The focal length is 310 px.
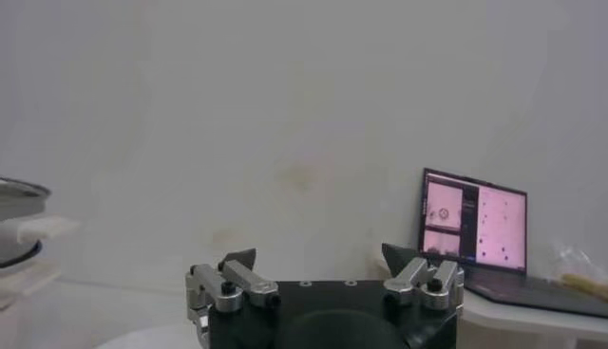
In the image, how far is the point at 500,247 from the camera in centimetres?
89.0

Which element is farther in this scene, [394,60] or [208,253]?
[394,60]

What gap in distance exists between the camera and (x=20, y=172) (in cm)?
65.8

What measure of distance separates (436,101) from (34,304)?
1.018 meters

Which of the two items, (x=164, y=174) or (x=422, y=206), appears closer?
(x=164, y=174)

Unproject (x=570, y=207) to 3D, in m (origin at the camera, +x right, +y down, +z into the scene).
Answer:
(0.858, 0.087, 1.006)

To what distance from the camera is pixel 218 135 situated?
0.742 meters

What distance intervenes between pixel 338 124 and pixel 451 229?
425mm

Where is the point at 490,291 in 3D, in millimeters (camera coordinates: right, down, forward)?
(355, 215, 598)

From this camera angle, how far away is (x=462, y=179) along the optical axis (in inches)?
35.70

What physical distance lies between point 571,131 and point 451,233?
0.586 meters

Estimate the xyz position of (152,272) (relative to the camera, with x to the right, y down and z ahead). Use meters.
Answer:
(-0.347, 0.208, 0.701)

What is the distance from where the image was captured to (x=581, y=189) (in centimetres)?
102.1

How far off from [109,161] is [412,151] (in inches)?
29.83

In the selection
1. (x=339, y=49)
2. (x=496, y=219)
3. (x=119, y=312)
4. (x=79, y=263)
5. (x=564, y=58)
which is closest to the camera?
(x=119, y=312)

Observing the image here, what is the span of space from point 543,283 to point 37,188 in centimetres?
112.5

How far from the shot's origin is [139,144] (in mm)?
708

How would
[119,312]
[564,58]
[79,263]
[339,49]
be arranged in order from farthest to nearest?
1. [564,58]
2. [339,49]
3. [79,263]
4. [119,312]

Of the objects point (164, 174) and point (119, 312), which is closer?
point (119, 312)

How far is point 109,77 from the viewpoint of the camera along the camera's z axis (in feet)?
2.312

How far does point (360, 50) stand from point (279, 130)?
0.312m

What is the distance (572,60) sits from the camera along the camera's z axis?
1019 millimetres

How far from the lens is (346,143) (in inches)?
32.28
